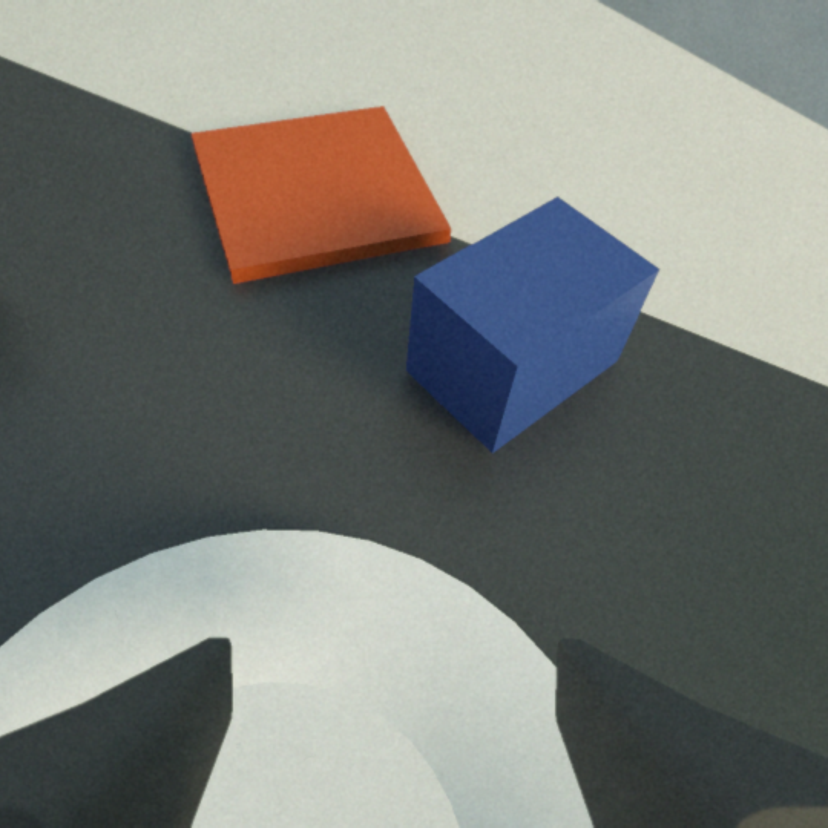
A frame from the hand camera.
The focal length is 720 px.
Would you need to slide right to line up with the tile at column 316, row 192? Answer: no
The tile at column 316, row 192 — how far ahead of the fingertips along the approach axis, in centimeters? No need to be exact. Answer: Estimated 15 centimeters.
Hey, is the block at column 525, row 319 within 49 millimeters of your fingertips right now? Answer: no
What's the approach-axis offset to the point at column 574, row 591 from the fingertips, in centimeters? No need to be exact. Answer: 6 centimeters more.
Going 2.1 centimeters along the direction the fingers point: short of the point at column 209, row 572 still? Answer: yes
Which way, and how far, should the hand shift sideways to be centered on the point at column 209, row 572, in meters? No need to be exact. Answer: 0.04 meters left or so.
